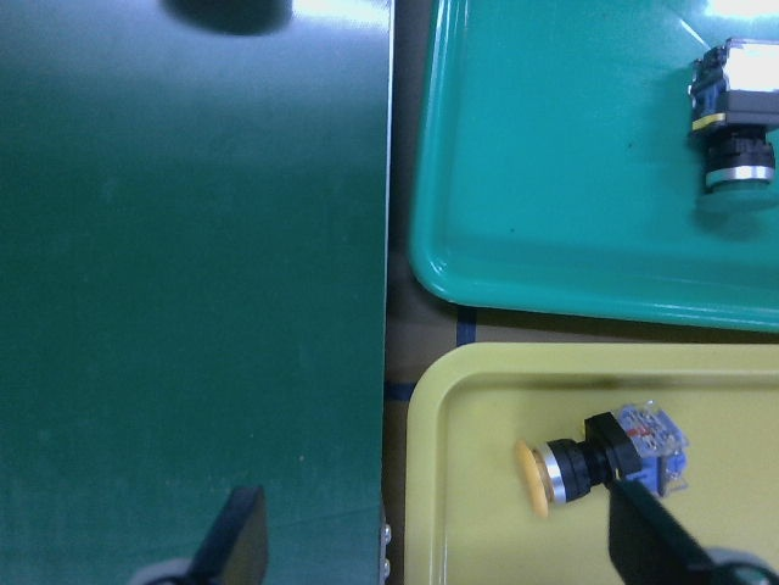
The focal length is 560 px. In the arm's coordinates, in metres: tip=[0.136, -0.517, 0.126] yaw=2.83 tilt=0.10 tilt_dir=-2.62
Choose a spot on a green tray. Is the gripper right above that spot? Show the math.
Green tray: pixel (558, 182)
Spot straight below the gripper: (404, 413)
Error right in the image ≈ 0.083 m
Error up in the image ≈ 0.112 m
Image right, in the arm's axes = (cos(yaw), sin(yaw)) = (cos(2.83), sin(2.83)) = (-0.952, 0.307)
Image up, in the arm's axes = (-sin(yaw), cos(yaw)) = (-0.307, -0.952)
Move = error right · image right + error up · image up = 0.083 · (-0.952, 0.307) + 0.112 · (-0.307, -0.952) = (-0.113, -0.081) m
Target = tip + move = (0.136, -0.517) + (-0.113, -0.081) = (0.023, -0.598) m
Length of the move = √((-0.113)² + (-0.081)²) = 0.139 m
Lined up (within 0.02 m)? 0.139 ≥ 0.02, so no
